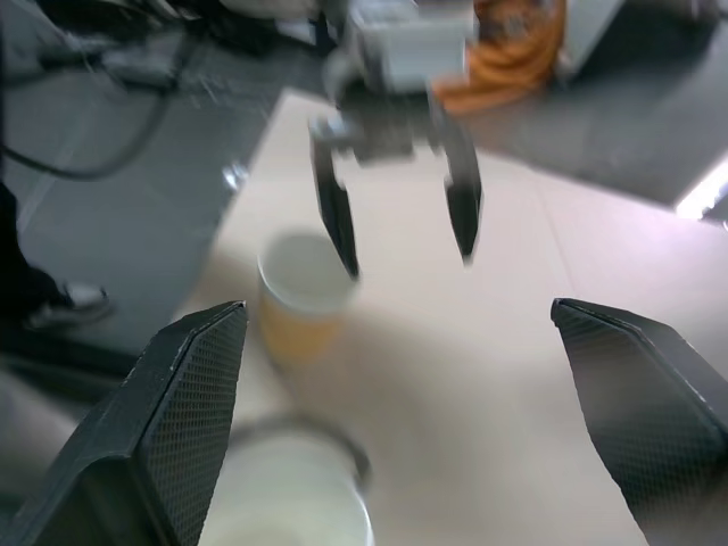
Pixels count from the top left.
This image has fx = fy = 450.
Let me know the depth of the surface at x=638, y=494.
The depth is 7 centimetres.

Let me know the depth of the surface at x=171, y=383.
The depth is 7 centimetres.

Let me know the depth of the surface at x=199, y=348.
The depth is 8 centimetres.

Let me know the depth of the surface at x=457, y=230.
The depth is 25 centimetres.

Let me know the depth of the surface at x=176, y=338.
The depth is 8 centimetres.

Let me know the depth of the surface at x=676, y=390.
The depth is 7 centimetres.

